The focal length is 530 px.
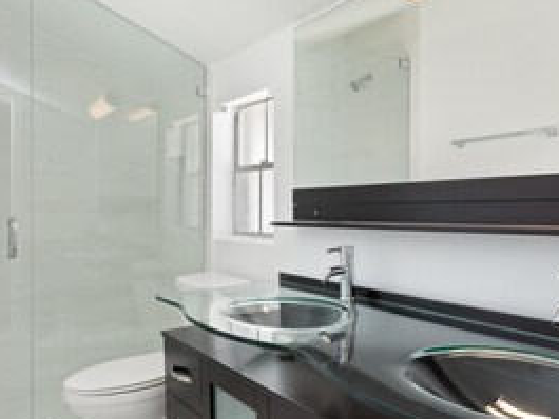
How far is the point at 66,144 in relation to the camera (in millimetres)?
2802

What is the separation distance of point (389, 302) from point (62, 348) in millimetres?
1820

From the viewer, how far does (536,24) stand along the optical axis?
136 centimetres

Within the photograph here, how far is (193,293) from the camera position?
2224 millimetres

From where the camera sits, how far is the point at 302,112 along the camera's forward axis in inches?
88.2

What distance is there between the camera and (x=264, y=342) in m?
1.36

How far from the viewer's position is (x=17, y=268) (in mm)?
2706

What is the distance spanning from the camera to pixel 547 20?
1.33 meters

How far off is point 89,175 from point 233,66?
95 centimetres

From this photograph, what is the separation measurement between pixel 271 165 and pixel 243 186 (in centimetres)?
30

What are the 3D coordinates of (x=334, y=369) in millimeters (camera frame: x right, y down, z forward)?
(122, 346, 1146)

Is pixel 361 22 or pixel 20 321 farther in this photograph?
pixel 20 321

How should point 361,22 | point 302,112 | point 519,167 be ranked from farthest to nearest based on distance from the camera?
point 302,112
point 361,22
point 519,167

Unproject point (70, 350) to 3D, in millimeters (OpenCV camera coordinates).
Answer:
(-1061, 726, 2821)

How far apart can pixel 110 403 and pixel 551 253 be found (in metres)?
1.76

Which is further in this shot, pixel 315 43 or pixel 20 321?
pixel 20 321

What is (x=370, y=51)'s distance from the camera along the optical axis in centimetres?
189

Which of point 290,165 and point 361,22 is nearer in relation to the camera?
point 361,22

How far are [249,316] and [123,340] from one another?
126 centimetres

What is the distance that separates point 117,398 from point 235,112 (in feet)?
4.86

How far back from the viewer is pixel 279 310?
2.01 m

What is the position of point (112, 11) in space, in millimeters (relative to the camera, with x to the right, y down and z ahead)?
(-859, -1037, 2847)

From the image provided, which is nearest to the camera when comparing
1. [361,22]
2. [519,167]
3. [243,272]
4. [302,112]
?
[519,167]
